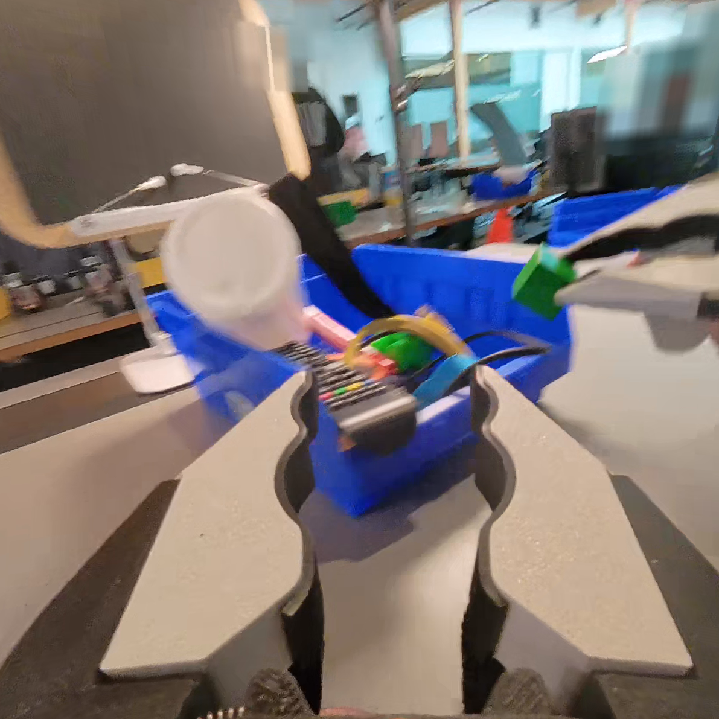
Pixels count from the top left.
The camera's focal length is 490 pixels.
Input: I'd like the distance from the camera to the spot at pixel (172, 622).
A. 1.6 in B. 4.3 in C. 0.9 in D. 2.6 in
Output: D.
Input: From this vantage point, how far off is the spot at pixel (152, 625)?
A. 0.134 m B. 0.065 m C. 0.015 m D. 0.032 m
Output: B.
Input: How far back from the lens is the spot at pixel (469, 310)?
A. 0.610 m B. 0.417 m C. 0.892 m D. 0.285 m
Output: B.
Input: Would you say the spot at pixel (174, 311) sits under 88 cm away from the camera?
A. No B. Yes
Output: B.
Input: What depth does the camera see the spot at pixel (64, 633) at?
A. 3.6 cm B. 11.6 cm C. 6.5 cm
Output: C.
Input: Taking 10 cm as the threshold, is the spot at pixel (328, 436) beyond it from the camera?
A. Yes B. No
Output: A.
